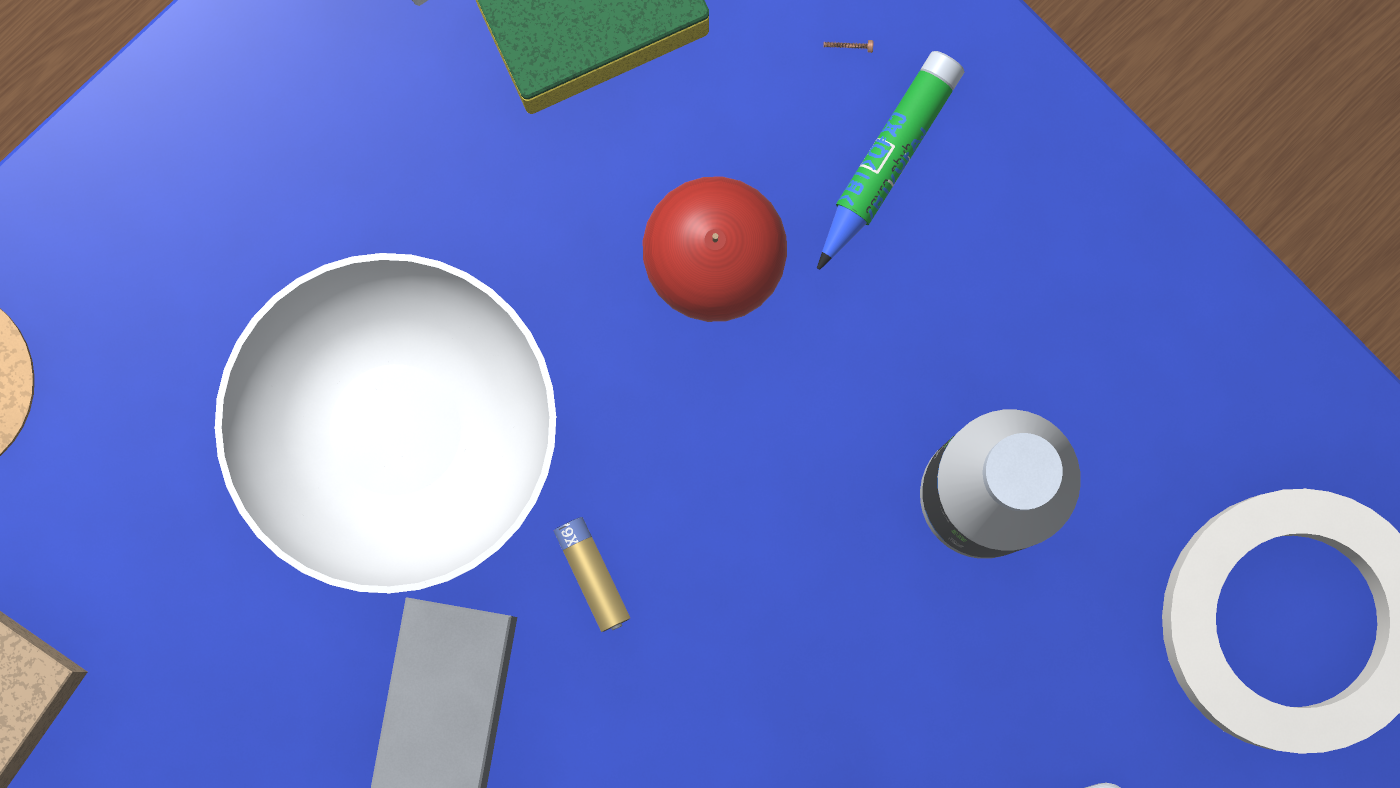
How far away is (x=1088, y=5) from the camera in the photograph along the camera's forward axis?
6.851ft

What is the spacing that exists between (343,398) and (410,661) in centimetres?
12.8

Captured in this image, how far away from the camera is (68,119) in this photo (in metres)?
1.308

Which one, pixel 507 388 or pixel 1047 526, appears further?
pixel 507 388

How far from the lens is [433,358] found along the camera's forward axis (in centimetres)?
129.3

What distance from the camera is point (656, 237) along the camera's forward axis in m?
1.254

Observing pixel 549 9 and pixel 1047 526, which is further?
pixel 549 9

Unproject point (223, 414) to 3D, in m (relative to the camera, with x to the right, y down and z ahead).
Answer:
(-0.206, 0.009, 1.252)

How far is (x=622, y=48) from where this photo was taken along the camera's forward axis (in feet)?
4.165

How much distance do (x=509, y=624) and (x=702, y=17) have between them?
27.8 centimetres

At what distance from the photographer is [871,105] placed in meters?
1.309

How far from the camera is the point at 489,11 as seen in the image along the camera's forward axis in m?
1.271

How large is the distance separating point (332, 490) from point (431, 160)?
0.155 m

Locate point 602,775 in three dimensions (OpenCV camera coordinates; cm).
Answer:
(-4.3, 16.8, 128.1)

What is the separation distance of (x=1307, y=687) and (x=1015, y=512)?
0.212 metres

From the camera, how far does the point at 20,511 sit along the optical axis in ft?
4.237
